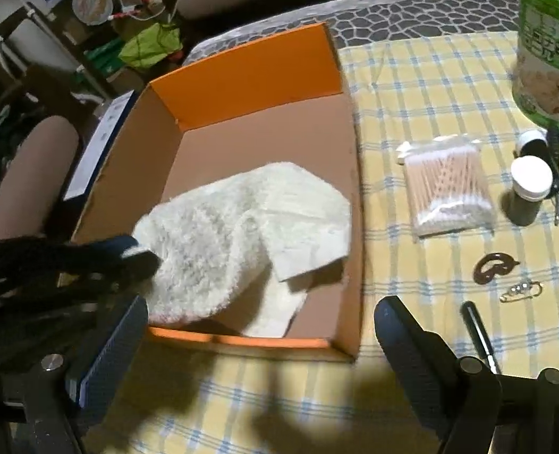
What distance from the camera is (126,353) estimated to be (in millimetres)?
85

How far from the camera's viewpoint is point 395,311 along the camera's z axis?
9.9 centimetres

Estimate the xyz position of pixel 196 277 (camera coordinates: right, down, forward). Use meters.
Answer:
(-0.055, 0.034, 0.210)

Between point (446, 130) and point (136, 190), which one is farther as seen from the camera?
point (136, 190)

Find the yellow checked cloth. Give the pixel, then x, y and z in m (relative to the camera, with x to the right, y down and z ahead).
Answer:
(374, 385), at (0.068, 0.112, 0.206)

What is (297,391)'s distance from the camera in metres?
0.223

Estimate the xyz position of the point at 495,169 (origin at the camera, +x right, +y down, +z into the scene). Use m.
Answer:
(0.196, -0.048, 0.246)

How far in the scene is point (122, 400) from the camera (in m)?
0.264

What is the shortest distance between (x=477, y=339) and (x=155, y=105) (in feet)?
1.347

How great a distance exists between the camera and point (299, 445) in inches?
7.91

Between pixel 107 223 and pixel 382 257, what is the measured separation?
258mm

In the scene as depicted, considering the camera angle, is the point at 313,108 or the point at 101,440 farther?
the point at 313,108

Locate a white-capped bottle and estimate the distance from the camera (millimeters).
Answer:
(526,194), 184 millimeters

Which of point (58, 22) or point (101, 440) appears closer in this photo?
point (101, 440)

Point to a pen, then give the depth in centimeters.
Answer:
[481,337], 19.2 centimeters

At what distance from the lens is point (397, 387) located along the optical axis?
0.652 ft

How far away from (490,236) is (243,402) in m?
0.235

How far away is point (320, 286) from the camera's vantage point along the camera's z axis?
0.833 ft

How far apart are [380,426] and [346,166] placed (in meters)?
0.226

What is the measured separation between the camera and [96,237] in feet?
0.920
